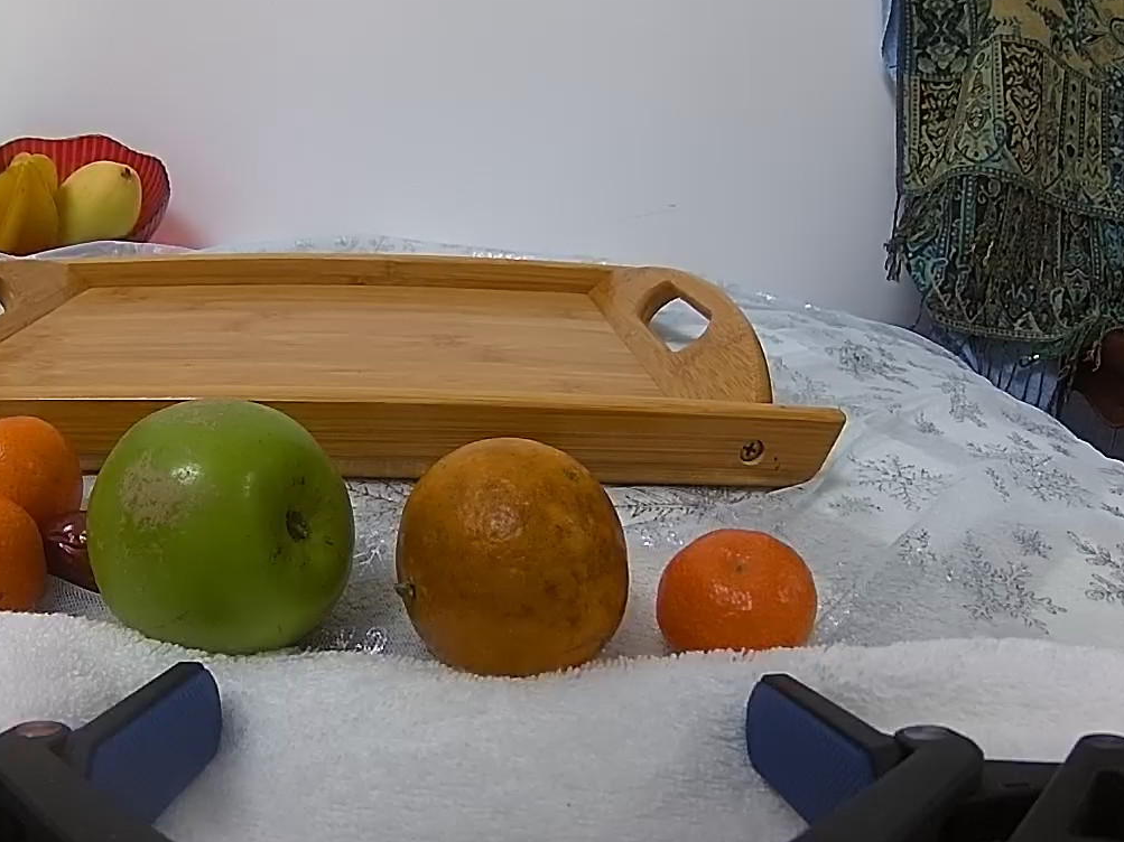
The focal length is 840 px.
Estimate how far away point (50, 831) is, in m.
0.067
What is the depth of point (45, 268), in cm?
42.2
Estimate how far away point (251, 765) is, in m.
0.134
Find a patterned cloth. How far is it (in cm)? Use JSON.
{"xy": [1111, 64], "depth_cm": 56.7}
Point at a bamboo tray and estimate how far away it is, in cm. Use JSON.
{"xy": [401, 362], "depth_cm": 33.4}
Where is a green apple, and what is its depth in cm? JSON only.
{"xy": [221, 523], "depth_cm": 15.6}
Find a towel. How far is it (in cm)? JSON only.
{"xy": [364, 776], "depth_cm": 13.4}
